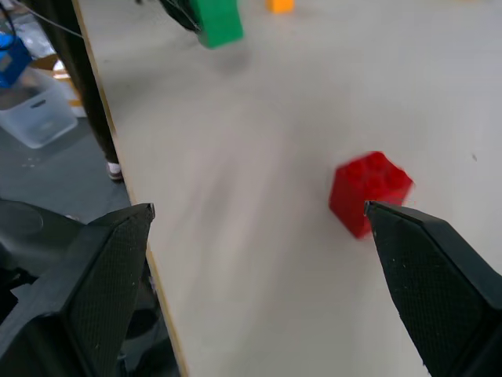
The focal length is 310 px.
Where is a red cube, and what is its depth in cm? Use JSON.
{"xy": [365, 192], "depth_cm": 17.6}
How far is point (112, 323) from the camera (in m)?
0.07
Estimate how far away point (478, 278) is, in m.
0.06
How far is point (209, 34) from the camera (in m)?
0.26
